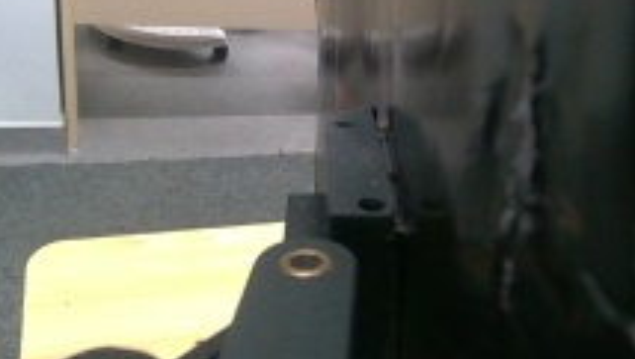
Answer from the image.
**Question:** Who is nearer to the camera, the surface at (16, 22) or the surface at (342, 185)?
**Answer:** The surface at (342, 185), it seems.

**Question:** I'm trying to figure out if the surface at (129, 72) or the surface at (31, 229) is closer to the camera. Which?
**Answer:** The surface at (31, 229) is closest.

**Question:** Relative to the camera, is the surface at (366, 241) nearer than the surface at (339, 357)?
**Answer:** nope

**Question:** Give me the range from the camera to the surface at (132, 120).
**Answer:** Depth: 1.72 m.

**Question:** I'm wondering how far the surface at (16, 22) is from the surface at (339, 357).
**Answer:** I get 1.50 m.

